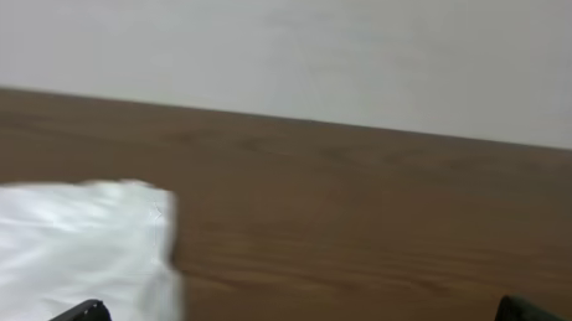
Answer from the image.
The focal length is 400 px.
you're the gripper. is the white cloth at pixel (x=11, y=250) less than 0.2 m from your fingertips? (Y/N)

N.

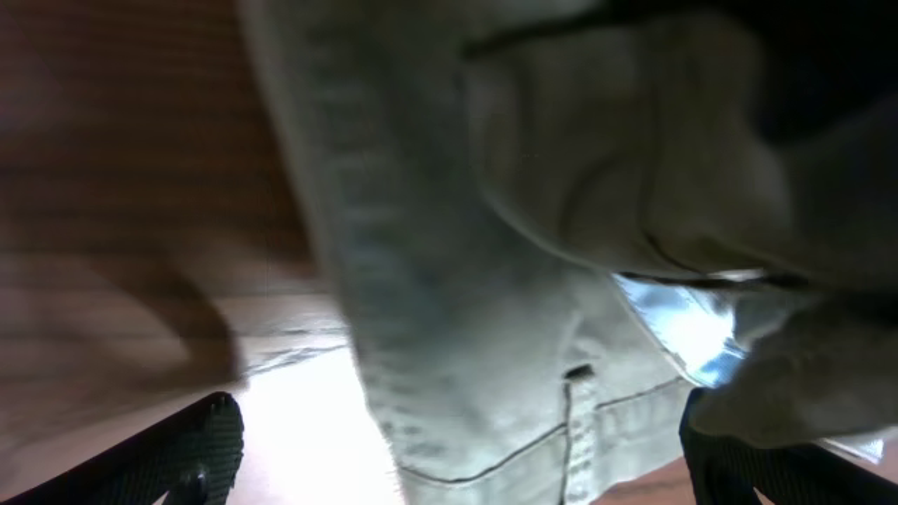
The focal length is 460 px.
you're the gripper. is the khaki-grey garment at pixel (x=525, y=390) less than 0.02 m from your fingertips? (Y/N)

N.

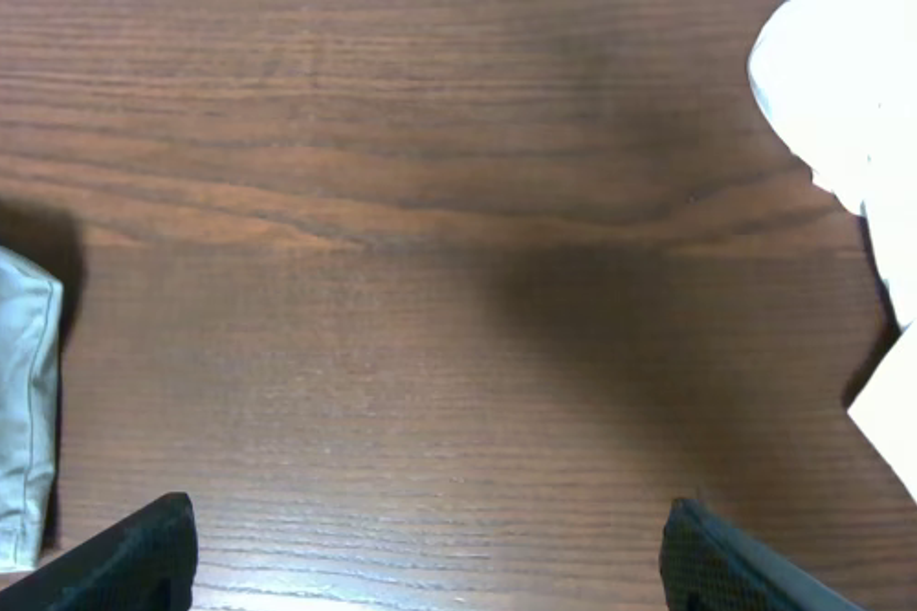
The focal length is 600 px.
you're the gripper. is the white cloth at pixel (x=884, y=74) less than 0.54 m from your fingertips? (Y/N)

Y.

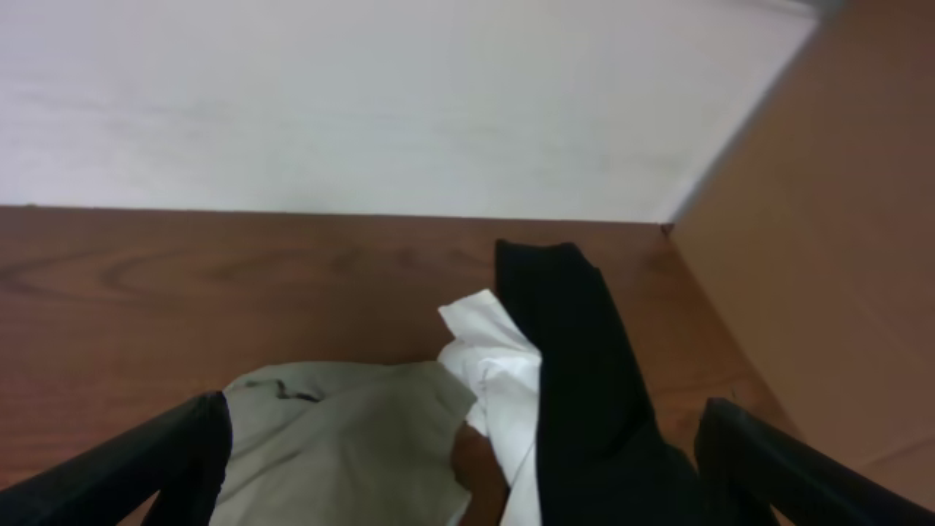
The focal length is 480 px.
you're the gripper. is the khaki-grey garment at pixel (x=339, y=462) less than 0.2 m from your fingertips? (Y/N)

N.

